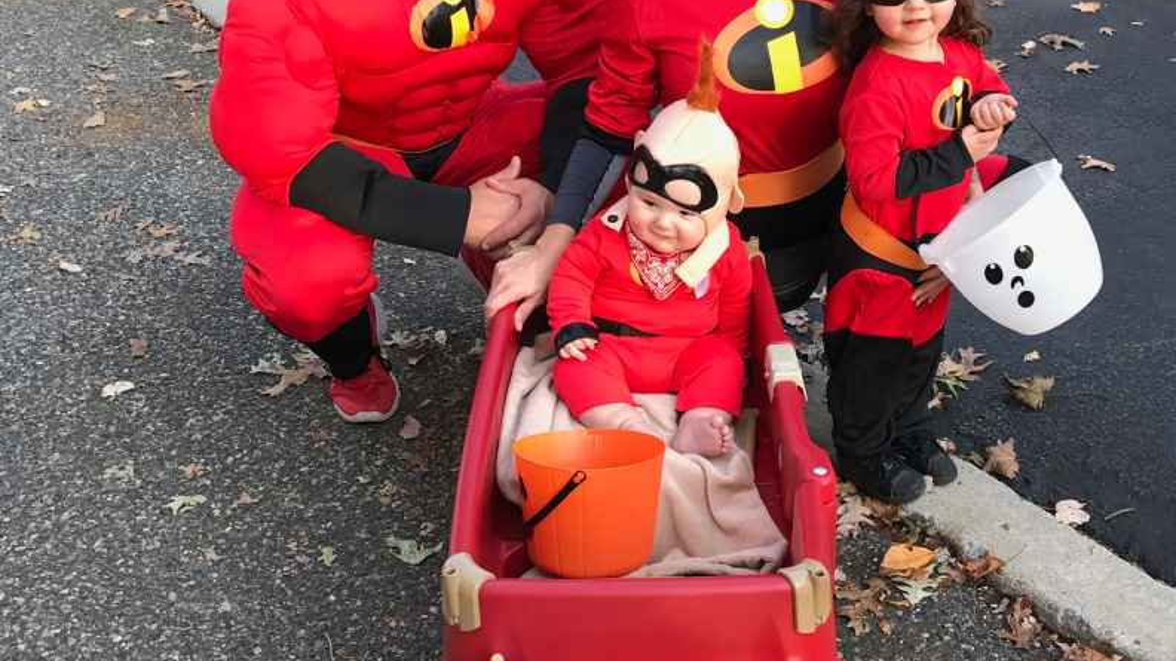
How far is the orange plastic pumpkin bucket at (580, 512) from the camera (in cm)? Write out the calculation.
Opposite edges: (589, 428), (589, 579)
Real size: about 27.0 cm
Apparent size = 579 - 428 = 151 px
Focal length: about 1400 px
Distance = focal length * real size / apparent size = 1400 * 27.0 / 151 = 250.3 cm
